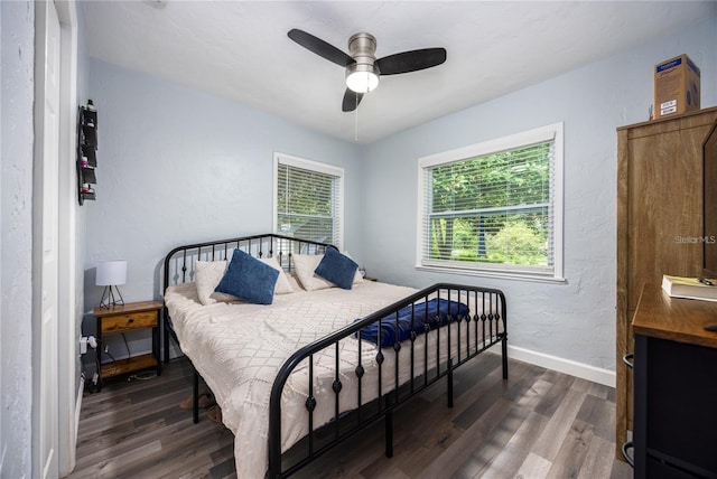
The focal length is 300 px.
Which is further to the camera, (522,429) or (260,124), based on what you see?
(260,124)

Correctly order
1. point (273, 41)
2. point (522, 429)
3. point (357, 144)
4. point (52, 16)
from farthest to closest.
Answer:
point (357, 144)
point (273, 41)
point (522, 429)
point (52, 16)

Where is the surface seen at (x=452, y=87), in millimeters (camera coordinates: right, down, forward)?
(928, -1507, 2938)

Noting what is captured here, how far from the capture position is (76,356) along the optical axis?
1.92 meters

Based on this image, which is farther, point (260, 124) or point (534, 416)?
point (260, 124)

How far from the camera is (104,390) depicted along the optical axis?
2.32 metres

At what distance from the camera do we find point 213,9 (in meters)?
1.98

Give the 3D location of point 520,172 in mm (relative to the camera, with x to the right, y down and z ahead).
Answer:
(1657, -682, 3029)

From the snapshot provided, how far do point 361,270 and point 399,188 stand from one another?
131cm

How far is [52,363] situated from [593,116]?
157 inches

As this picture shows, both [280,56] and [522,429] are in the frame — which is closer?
[522,429]

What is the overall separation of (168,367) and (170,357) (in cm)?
22

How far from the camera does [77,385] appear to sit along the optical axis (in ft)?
6.46

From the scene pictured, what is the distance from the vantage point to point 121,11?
6.64 ft

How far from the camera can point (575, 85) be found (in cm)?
264

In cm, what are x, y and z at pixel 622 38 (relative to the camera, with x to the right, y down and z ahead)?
(200, -152, 224)

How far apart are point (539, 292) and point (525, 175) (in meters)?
1.18

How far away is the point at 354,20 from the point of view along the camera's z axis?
6.69 feet

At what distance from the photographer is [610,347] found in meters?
2.46

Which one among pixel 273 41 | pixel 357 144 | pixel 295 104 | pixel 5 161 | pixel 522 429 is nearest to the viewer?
pixel 5 161

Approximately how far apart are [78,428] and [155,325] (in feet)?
2.66

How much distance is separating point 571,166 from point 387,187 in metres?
2.24

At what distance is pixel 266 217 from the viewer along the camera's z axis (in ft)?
11.9
